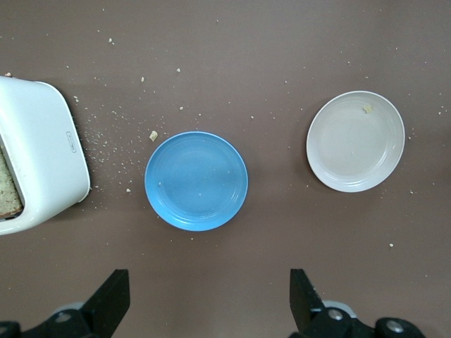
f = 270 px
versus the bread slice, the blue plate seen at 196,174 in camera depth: farther
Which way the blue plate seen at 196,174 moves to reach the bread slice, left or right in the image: left.
